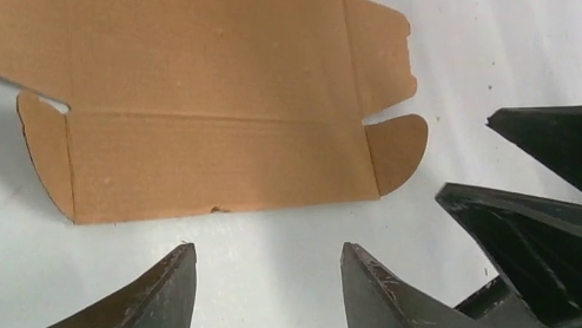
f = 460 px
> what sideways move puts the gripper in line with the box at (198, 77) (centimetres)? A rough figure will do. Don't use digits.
three centimetres left
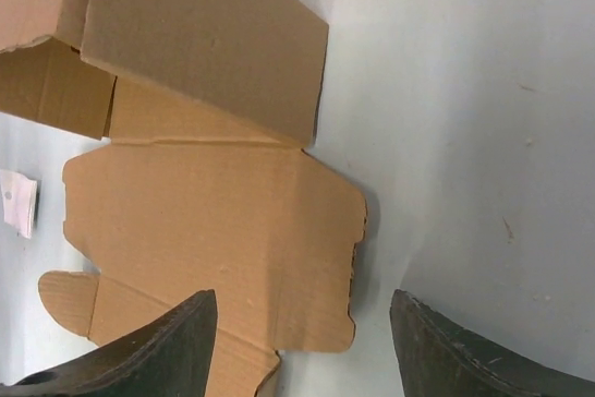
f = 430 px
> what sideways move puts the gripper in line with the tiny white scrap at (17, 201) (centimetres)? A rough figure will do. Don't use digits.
twenty-seven centimetres left
